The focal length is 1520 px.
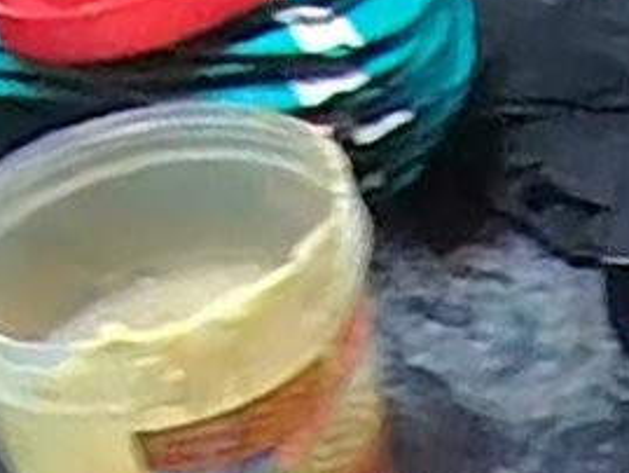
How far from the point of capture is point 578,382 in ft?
1.77

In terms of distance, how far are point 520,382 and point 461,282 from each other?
0.211 feet

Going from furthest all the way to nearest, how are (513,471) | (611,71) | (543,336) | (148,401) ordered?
1. (611,71)
2. (543,336)
3. (513,471)
4. (148,401)

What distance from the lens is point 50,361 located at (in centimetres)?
39.9

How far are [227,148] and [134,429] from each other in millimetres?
109

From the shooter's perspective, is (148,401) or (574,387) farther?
(574,387)

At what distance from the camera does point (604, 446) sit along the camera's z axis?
509 millimetres

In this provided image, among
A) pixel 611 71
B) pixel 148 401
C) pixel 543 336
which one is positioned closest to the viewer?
pixel 148 401

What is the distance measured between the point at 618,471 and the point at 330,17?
0.19m

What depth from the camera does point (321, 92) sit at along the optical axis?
1.766 ft

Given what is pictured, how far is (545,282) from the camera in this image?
594mm

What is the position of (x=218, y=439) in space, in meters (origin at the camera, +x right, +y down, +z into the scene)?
(-0.025, 0.054, 0.416)

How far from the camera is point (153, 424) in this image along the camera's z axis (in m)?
0.41

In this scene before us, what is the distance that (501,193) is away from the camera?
61.9cm

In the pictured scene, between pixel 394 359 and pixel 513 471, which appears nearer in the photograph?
pixel 513 471

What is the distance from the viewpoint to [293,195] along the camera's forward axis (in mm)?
488

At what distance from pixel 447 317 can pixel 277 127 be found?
15.0 cm

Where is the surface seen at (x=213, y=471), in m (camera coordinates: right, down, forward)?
(-0.027, 0.064, 0.423)

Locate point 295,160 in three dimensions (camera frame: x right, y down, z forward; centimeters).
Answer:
(-0.6, -2.3, 47.3)

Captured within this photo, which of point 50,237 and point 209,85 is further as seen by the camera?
point 50,237

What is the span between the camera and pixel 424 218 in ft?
2.03

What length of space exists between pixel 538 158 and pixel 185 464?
0.25 meters
